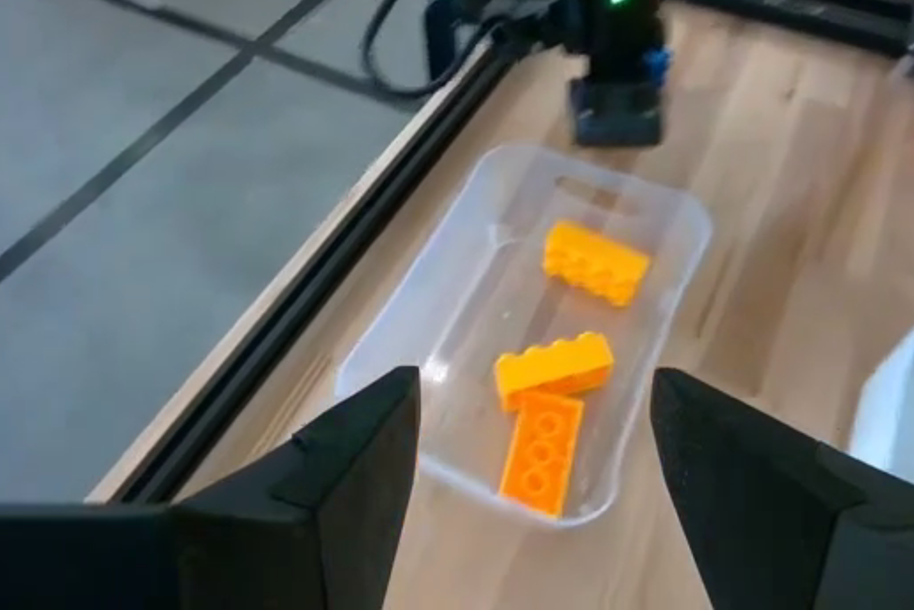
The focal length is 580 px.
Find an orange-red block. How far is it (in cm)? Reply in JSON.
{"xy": [543, 448], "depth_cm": 31.2}
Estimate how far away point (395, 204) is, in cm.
43.1
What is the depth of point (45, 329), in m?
1.382
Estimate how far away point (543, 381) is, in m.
0.320
